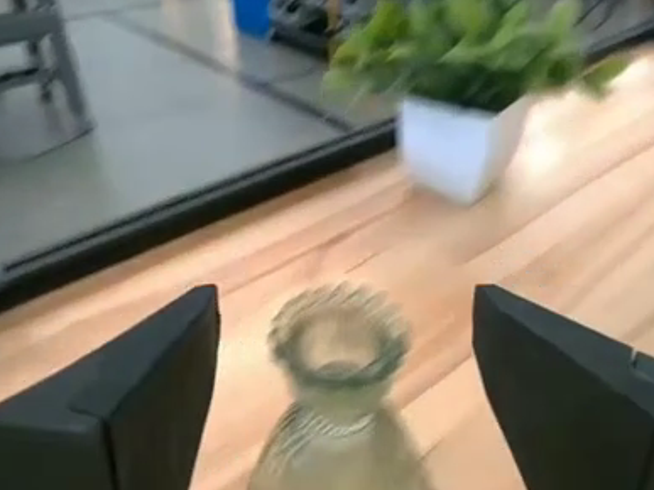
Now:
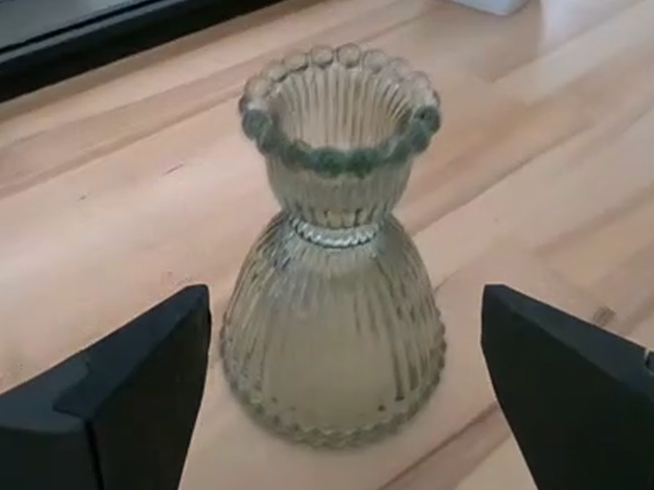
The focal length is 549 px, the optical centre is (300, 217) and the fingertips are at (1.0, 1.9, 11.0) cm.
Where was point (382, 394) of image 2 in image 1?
out of view
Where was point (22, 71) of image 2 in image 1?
[71, 265]
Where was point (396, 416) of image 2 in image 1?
out of view
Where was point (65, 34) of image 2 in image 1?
[107, 232]
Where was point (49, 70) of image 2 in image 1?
[92, 262]
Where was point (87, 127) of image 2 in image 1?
[125, 313]
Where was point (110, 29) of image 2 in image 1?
[144, 228]
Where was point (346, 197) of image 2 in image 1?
[347, 401]
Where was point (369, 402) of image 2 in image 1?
out of view
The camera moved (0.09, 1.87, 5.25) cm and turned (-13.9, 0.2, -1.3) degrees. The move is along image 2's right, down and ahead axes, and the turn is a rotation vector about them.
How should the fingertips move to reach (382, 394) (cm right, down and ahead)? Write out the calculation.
Match in image 1: out of view, so can't triangulate
Depth ≈ 14.6 cm
Right of the camera = (x - centre x) · depth / focal length = (382 - 300) · 14.6 / 549 = 2.2 cm
Down from the camera = (y - centre y) · depth / focal length = (394 - 217) · 14.6 / 549 = 4.7 cm
Offset = (right, down, depth) - fingertips = (2.2, 4.7, 14.6) - (1.0, 1.9, 11.0) = (1.2, 2.8, 3.6) cm
Between the fingers? no
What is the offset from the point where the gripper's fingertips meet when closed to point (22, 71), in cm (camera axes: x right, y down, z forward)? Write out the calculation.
Match in image 1: (71, 265)
Lens distortion: small
Corrected for the turn = (71, 265) rotated by (13.9, -0.2, 1.3) degrees = (67, 126)
Disparity in y = 126 - 71 = 55 px
Pixels from centre = 126 - 217 = -91 px
Depth = (focal length · move down - pixels from centre · move ahead) / disparity = (549 · 1.87 - (-91) · 5.25) / 55 = (1026.63 - (-477.75)) / 55 = 1504.38 / 55 = 27.4 cm
Right of the camera ≈ -14.0 cm
Down from the camera ≈ -7.4 cm
Offset = (right, down, depth) - fingertips = (-14.0, -7.4, 27.4) - (1.0, 1.9, 11.0) = (-15.0, -9.3, 16.4) cm
Between the fingers? no
